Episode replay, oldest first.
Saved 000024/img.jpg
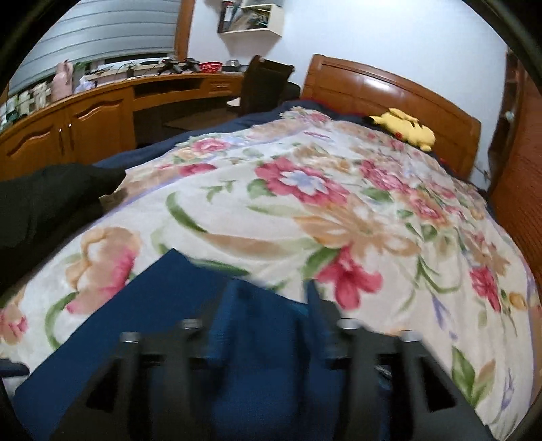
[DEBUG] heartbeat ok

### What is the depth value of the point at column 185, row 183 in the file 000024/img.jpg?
14.2 inches

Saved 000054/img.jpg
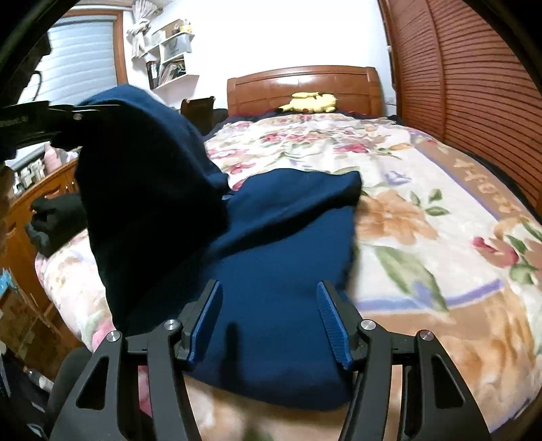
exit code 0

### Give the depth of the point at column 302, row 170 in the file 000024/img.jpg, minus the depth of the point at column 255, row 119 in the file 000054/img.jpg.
-42.2 inches

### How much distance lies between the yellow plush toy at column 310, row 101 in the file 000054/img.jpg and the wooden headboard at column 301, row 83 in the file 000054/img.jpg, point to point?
11.3 inches

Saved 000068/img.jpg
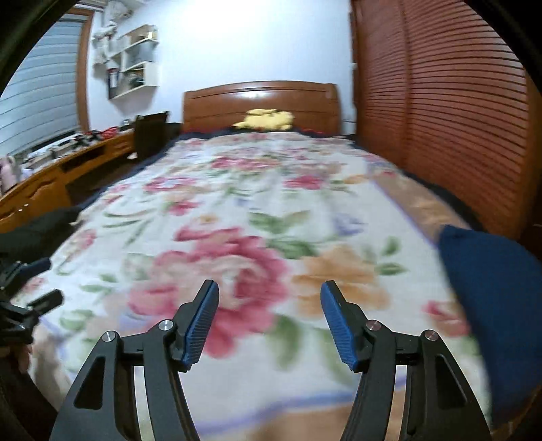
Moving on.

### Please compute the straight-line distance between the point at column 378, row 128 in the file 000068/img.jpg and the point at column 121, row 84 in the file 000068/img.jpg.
90.9 inches

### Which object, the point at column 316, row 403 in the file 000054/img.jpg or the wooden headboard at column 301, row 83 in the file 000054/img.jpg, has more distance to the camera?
The wooden headboard at column 301, row 83 in the file 000054/img.jpg

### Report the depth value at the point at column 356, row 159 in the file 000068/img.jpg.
31.7 inches

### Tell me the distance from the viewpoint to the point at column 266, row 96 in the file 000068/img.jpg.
60.1 inches

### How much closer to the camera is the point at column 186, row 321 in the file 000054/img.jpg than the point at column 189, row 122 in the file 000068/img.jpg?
61.3 inches

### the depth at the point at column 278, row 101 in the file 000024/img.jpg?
44.3 inches

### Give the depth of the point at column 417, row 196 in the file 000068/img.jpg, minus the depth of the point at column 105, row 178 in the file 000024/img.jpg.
9.5 inches

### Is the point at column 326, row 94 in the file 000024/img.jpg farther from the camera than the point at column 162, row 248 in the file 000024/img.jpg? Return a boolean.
True

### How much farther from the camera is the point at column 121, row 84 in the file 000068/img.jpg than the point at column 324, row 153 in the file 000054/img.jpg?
27.6 inches

